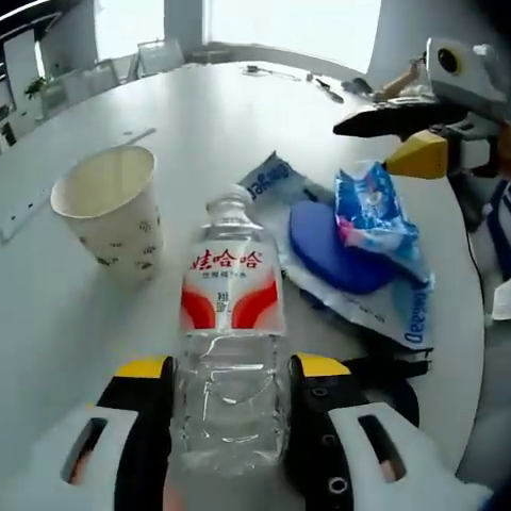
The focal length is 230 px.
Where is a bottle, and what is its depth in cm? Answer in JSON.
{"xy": [231, 389], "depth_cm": 8.1}
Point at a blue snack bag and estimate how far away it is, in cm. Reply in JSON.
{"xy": [371, 210], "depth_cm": 18.5}
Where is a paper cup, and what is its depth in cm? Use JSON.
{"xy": [103, 199], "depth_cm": 14.0}
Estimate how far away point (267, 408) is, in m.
0.078
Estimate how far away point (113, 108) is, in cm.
42.7
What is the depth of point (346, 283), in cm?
14.9
